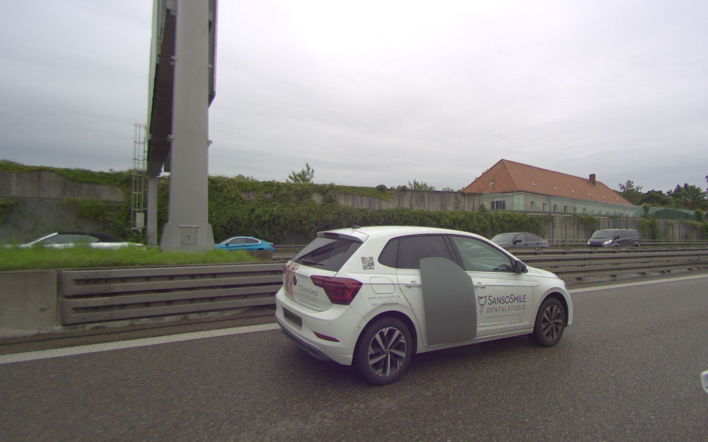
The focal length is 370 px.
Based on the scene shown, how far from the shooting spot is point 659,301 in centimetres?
761

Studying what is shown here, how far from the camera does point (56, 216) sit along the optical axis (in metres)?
28.8

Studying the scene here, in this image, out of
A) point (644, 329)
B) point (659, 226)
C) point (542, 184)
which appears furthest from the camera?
point (659, 226)

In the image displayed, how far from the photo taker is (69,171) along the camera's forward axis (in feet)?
96.4

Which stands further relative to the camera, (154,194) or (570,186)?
(570,186)

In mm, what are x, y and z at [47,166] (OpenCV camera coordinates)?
(-23349, -3986, 28673)

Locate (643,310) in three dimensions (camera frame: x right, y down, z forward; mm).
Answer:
(5195, 1556, 6609)

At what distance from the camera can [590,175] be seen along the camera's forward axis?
2802 inches

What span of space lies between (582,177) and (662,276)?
69.3m

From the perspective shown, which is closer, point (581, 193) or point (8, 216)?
point (8, 216)

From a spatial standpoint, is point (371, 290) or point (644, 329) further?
point (644, 329)

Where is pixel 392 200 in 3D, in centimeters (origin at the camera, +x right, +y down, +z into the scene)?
(408, -203, 3954)

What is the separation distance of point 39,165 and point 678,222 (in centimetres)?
8844

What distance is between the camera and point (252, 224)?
312 centimetres

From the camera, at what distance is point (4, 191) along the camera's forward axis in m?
27.3

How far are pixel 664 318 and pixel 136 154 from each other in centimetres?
3293

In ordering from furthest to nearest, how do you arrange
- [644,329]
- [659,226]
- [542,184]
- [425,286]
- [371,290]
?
[659,226] → [542,184] → [644,329] → [425,286] → [371,290]

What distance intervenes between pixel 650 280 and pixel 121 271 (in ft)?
42.0

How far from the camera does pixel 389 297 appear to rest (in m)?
3.48

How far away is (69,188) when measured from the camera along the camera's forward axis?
29.4 m

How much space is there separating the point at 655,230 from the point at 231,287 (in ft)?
240

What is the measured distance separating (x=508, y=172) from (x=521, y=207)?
8457 mm

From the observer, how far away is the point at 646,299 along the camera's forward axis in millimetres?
7602
